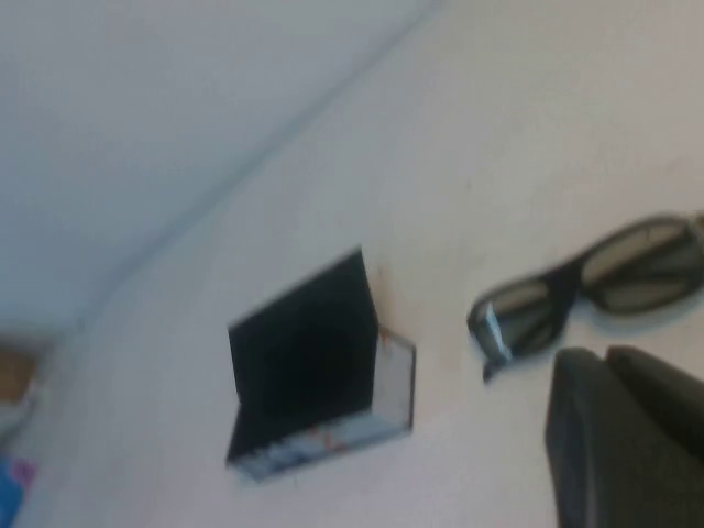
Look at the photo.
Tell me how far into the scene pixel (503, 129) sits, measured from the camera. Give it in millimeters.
Roughly 550 mm
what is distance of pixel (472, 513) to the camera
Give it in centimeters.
Roughly 36.9 cm
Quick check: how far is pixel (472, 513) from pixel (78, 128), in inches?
Roughly 27.5 in
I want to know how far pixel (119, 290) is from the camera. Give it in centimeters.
Roughly 114.1 cm
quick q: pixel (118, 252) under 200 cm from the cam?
Yes
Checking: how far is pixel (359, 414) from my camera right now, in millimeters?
Roughly 434 mm
